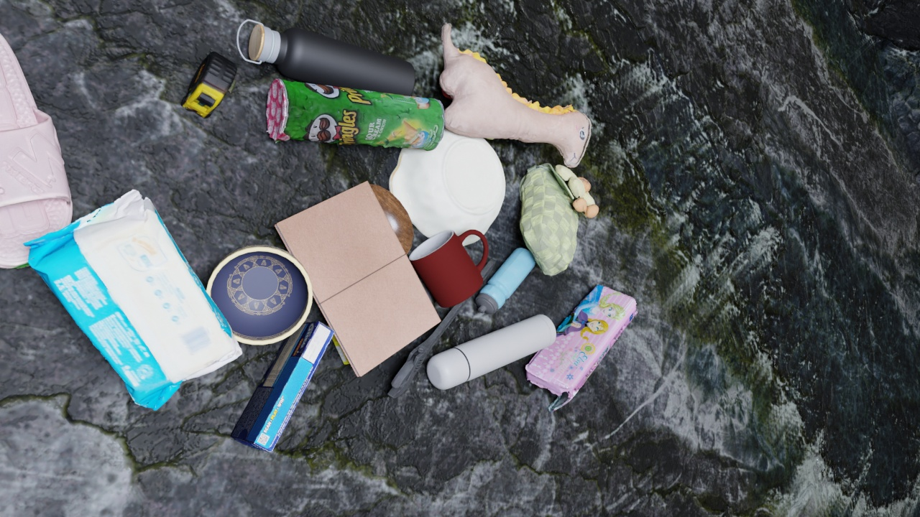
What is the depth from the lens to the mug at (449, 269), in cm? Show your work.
Opposite edges: (421, 280), (486, 239)
Actual span parallel to the image plane ≈ 10.8 cm
Span in pixels = √((486 - 421)² + (280 - 239)²) = 77 px
Focal length ≈ 660 px
Depth = focal length × actual span / span in pixels = 660 × 10.8 / 77 = 92.6 cm
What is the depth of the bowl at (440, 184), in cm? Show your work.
Opposite edges: (388, 184), (505, 184)
Actual span parallel to the image plane ≈ 17.0 cm
Span in pixels = 505 - 388 = 117 px
Depth = focal length × actual span / span in pixels = 660 × 17.0 / 117 = 95.9 cm
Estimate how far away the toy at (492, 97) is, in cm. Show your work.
Opposite edges: (441, 71), (579, 163)
Actual span parallel to the image plane ≈ 24.4 cm
Span in pixels = √((579 - 441)² + (163 - 71)²) = 166 px
Depth = focal length × actual span / span in pixels = 660 × 24.4 / 166 = 97.0 cm
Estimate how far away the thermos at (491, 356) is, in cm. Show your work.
Opposite edges: (427, 377), (554, 325)
Actual span parallel to the image plane ≈ 20.1 cm
Span in pixels = √((554 - 427)² + (377 - 325)²) = 137 px
Depth = focal length × actual span / span in pixels = 660 × 20.1 / 137 = 96.8 cm
